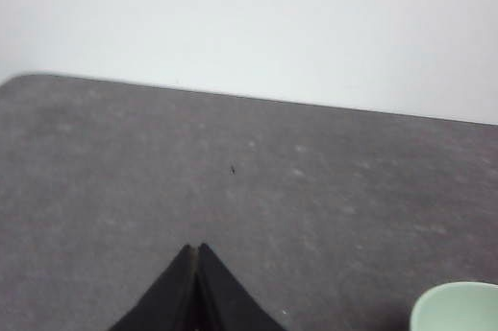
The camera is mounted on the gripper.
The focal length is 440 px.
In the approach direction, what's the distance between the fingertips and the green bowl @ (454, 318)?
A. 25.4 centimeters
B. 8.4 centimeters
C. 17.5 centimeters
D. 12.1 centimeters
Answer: D
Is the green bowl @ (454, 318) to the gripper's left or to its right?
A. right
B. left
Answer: A
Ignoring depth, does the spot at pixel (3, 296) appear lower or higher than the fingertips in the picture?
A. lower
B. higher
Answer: A
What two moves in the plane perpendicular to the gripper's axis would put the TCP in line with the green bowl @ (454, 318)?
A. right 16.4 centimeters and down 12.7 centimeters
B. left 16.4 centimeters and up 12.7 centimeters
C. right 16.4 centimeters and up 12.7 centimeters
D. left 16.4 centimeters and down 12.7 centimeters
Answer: A
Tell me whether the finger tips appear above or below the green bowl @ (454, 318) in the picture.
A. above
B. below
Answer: A
